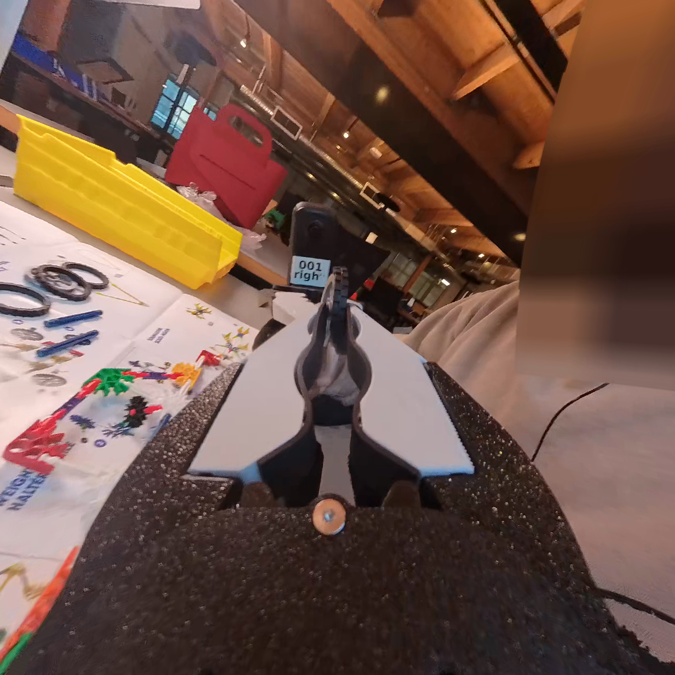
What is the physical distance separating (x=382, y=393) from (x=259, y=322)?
1.600ft

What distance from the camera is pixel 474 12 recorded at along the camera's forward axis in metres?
2.675

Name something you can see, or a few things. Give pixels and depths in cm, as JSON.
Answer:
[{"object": "small black toothed wheel", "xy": [339, 288], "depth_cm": 13.5}]

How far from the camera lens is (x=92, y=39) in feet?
11.948

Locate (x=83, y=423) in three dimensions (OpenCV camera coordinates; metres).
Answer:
(-0.169, 0.057, 0.189)

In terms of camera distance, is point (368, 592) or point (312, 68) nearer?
point (368, 592)

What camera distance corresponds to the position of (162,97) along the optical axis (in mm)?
4313

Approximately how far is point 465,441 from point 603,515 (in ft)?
0.687

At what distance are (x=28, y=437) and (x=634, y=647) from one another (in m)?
0.342

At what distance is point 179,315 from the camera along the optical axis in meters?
0.382

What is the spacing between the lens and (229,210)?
0.984 meters

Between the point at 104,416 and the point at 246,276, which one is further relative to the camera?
the point at 246,276

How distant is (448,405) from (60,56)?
385.7cm

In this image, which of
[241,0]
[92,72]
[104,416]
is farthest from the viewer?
[241,0]

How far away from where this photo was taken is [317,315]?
0.123 metres

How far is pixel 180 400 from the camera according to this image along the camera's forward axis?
0.241 meters

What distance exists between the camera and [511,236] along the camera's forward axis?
430.9cm

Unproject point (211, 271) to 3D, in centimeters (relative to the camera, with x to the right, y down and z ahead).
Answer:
(-21.2, -11.0, 47.5)
